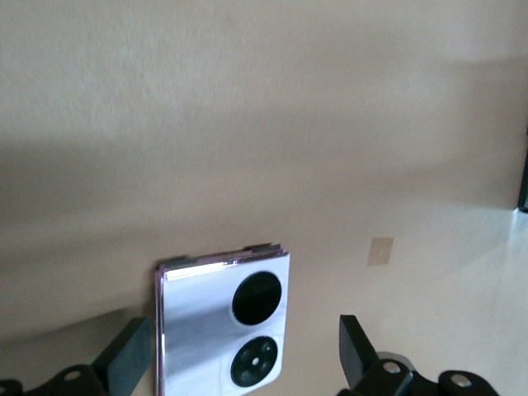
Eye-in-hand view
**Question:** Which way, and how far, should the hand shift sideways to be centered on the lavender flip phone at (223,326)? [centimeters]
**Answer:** Estimate: 1.3 centimeters left.

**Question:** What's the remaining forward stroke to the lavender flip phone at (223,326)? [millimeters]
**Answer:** Still 9 millimeters.

